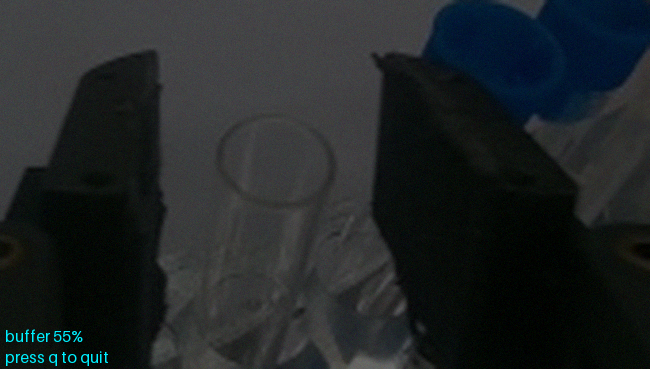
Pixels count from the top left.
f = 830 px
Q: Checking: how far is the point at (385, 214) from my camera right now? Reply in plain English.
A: Looking through the camera, the point at (385, 214) is about 0.105 metres away.
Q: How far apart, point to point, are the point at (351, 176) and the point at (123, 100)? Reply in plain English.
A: The Euclidean distance from the point at (351, 176) to the point at (123, 100) measures 0.168 metres.
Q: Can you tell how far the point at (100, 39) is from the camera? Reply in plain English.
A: The depth at the point at (100, 39) is 0.265 metres.
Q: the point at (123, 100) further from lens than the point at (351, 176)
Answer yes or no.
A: No.
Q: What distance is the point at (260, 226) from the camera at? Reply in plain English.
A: Looking through the camera, the point at (260, 226) is about 0.092 metres away.
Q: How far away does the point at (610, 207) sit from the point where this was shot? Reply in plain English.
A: The camera is separated from the point at (610, 207) by 0.156 metres.
